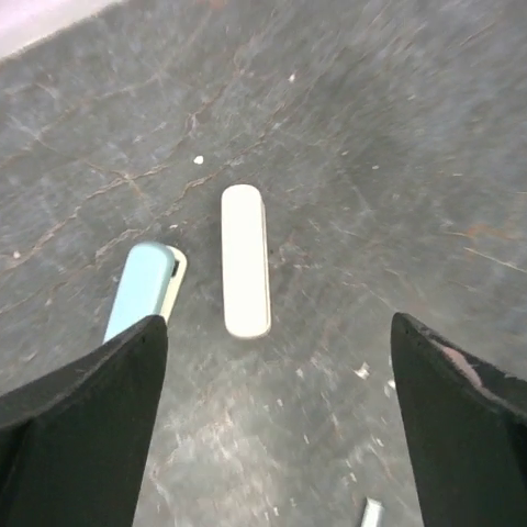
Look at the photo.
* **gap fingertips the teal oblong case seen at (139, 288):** 7.1 in.
